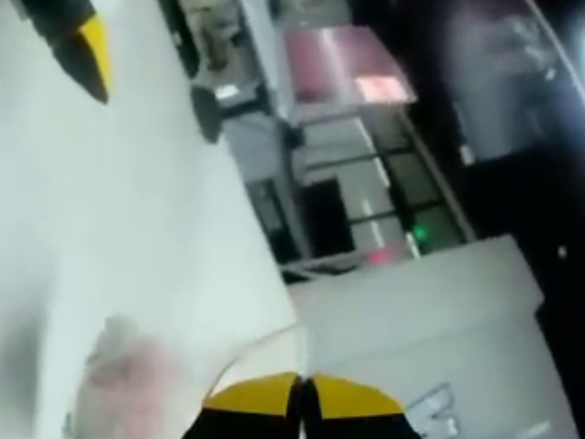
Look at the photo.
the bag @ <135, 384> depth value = 24.0 centimetres.
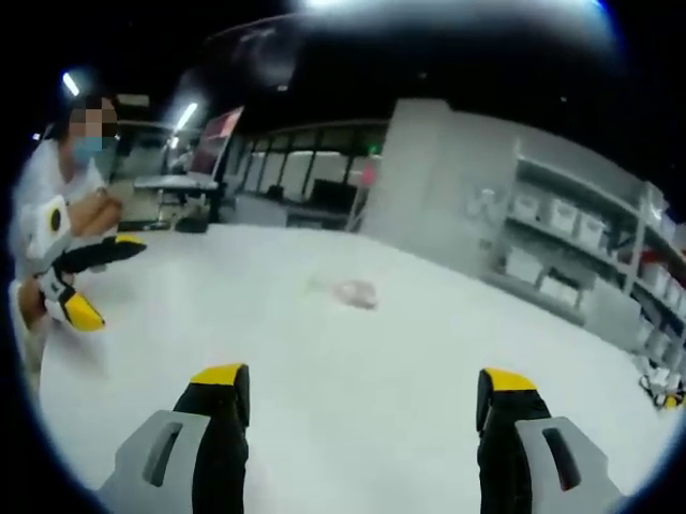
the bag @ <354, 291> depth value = 39.3 centimetres.
